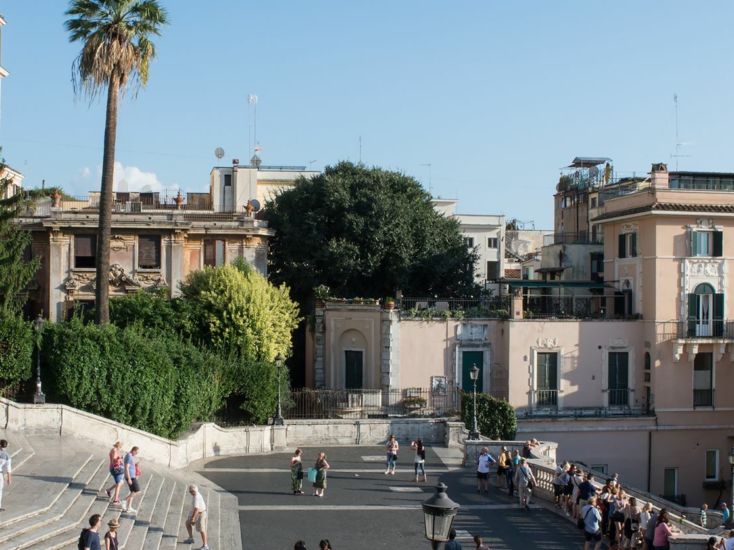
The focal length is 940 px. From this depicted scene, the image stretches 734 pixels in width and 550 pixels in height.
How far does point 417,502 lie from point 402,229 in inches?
956

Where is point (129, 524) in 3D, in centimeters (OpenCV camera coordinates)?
(-515, 544, 2007)

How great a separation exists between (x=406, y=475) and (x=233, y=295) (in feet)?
41.0

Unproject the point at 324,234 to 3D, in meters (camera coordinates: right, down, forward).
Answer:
(-2.24, -2.11, 49.39)

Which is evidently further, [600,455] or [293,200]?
[293,200]

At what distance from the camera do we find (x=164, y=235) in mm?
43877

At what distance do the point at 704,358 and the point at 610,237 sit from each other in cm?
740

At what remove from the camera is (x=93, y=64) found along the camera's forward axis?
3336 centimetres

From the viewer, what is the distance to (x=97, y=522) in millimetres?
15324

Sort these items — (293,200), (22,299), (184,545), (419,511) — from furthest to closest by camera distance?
(293,200) > (22,299) > (419,511) > (184,545)

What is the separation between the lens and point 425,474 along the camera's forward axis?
30.0 meters

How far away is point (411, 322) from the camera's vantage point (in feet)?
139

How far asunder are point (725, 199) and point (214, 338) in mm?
24053

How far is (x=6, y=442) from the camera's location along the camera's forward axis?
20011 millimetres

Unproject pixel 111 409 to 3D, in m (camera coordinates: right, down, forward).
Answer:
(-8.07, 4.24, 29.24)

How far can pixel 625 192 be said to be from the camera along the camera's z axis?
184 feet

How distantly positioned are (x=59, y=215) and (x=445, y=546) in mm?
29747

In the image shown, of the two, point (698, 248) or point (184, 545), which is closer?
point (184, 545)

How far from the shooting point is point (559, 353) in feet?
141

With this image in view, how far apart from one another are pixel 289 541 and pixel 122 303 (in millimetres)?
19887

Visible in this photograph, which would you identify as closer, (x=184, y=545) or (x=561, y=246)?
(x=184, y=545)

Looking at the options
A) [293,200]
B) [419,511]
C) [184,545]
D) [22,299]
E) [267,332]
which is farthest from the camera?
[293,200]

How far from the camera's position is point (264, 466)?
3098cm
